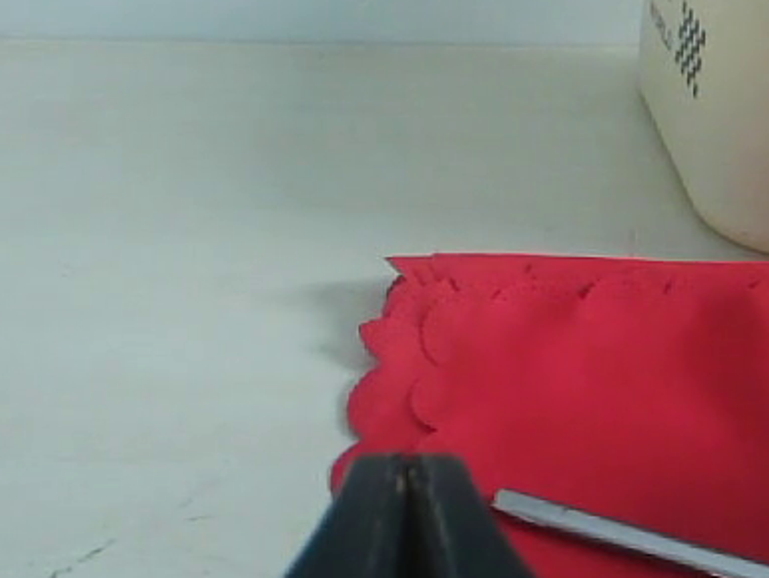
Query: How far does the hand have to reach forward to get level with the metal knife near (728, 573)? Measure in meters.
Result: Still 0.151 meters.
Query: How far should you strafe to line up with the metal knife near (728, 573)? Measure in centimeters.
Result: Probably 9.8 centimeters right.
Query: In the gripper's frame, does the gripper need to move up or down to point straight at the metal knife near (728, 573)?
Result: Move down.
